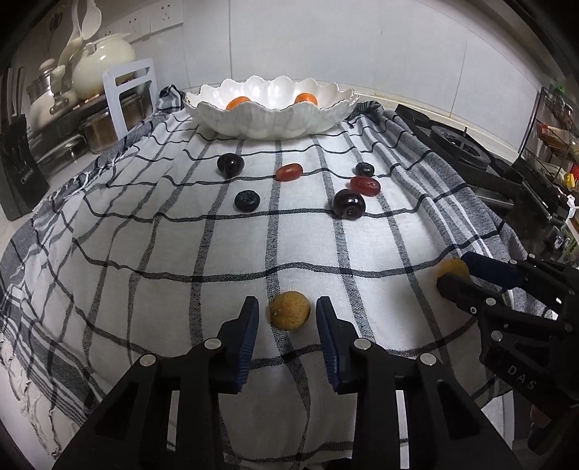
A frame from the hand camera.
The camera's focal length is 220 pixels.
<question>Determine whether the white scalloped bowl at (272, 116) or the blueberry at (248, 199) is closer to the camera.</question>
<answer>blueberry</answer>
